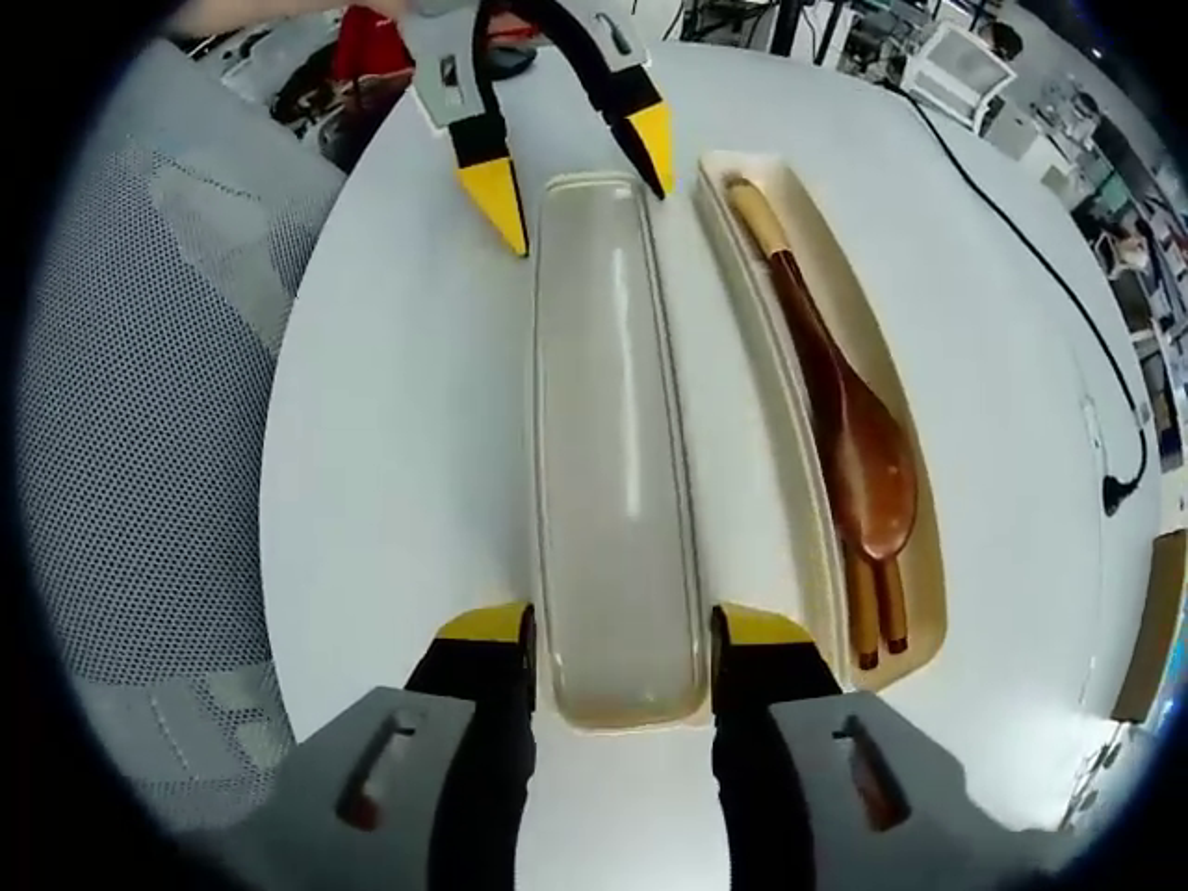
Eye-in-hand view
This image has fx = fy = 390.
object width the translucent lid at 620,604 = 5.0 centimeters.
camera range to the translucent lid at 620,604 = 11.9 centimeters.
